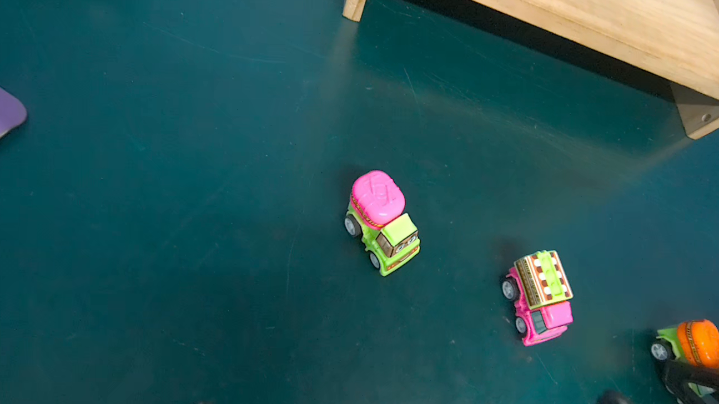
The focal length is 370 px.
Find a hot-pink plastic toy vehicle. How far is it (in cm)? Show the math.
Position in the image: (537, 291)
Endpoints: (514, 306), (568, 286)
Size in the image = sqrt((568 - 514)**2 + (306 - 286)**2) = 58 px
True size ~ 3.5 cm
Depth = focal length * true size / size in the image = 370 * 3.5 / 58 = 22.3 cm
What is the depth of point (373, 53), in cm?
28.7
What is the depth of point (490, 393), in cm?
22.1
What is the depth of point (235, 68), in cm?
24.0
